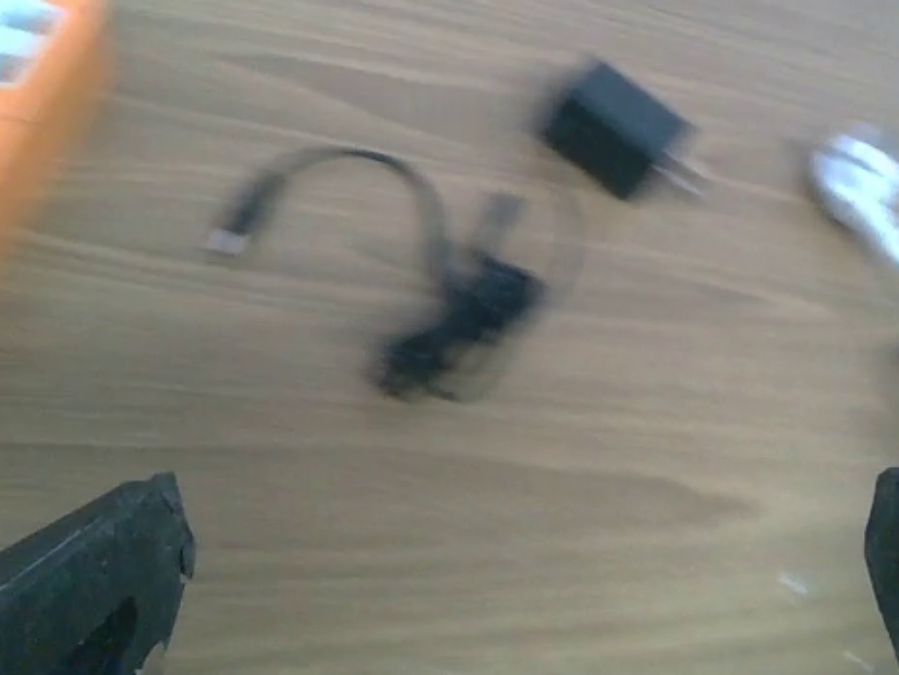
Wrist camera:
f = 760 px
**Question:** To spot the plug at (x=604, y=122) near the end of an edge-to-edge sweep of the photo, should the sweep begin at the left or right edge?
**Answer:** Left

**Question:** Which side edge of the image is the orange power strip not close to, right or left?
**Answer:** Right

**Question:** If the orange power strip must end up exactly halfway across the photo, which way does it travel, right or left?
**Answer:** Right

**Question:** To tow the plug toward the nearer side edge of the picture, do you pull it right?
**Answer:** Yes

